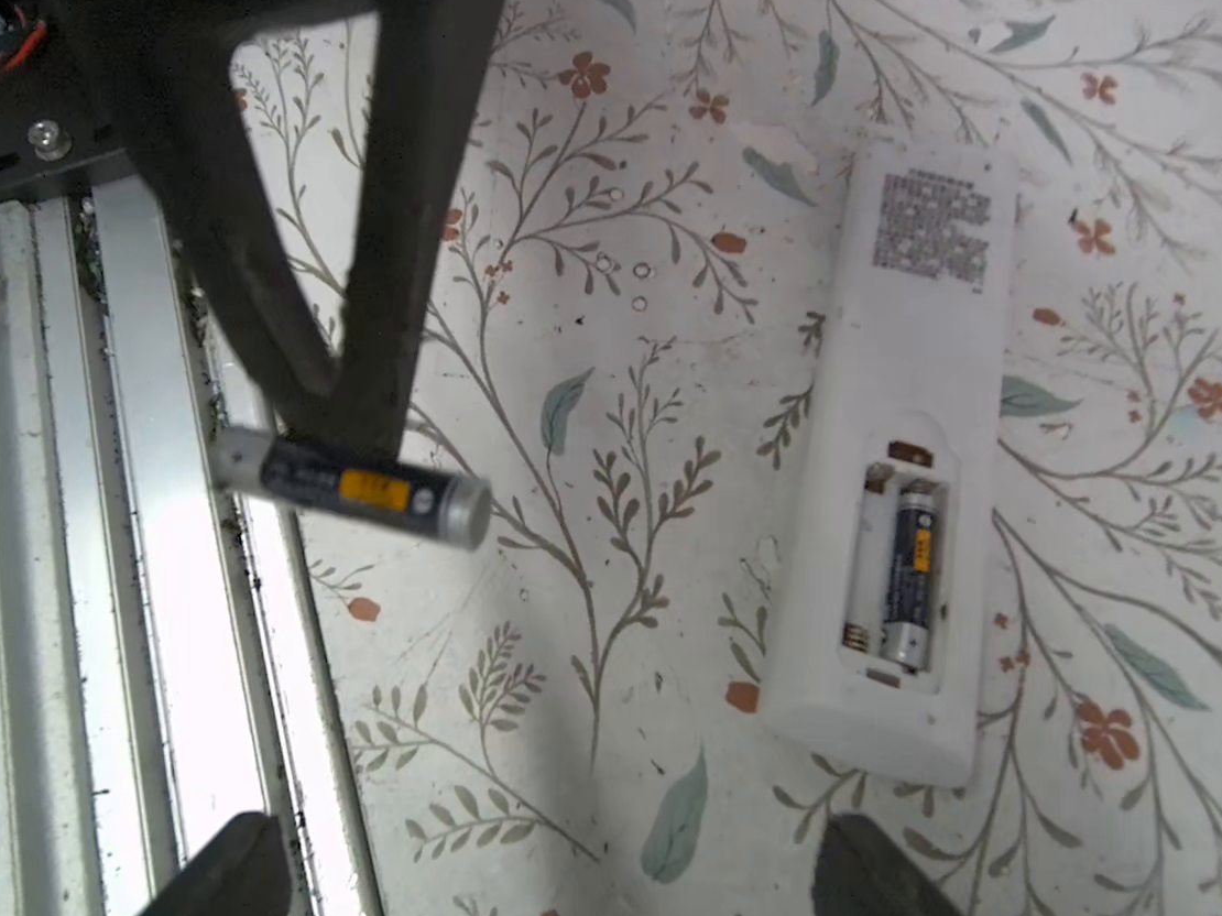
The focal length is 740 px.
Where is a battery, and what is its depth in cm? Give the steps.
Pixel: (908, 598)
Edges: (901, 664), (923, 479)
Apparent span = sqrt((923 - 901)^2 + (664 - 479)^2) = 186 px
True span: about 4.6 cm
Distance = focal length * true span / apparent span = 740 * 4.6 / 186 = 18.3 cm
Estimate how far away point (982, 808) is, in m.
0.183
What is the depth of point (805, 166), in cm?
25.4
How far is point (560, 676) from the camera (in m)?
0.195
